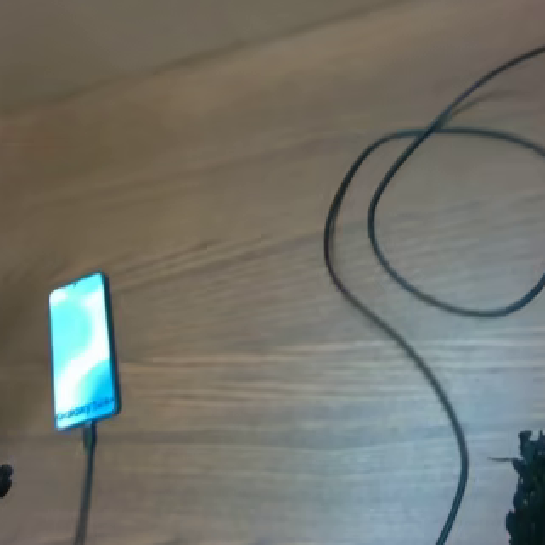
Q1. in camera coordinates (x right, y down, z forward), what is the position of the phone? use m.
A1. [-0.187, 0.066, 0.590]

